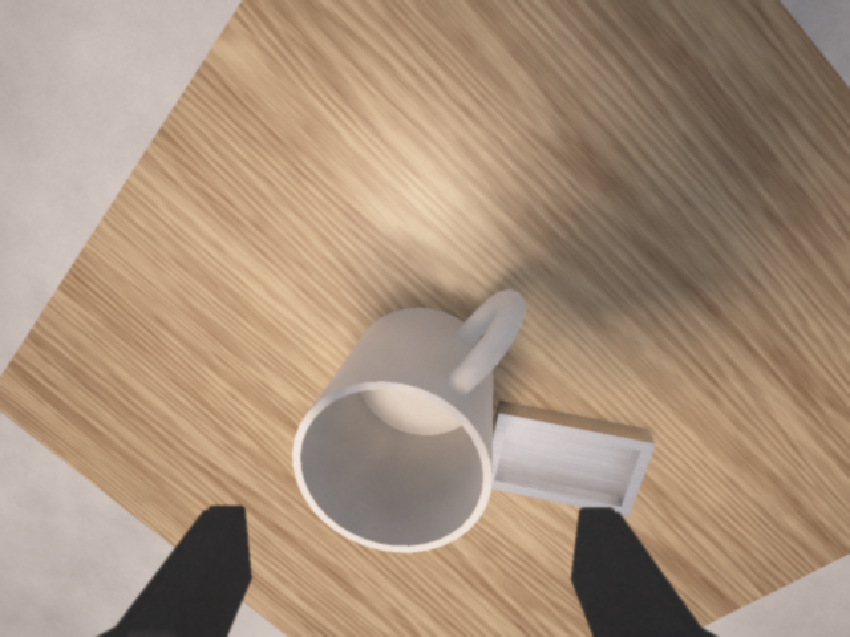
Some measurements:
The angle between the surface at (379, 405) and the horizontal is 1°.
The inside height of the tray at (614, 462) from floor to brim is 0.8cm.
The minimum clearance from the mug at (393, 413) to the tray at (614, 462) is 0.5cm.
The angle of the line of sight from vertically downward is 21°.
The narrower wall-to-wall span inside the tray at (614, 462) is 3.5cm.
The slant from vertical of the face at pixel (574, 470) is 90°.
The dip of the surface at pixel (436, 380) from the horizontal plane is 90°.
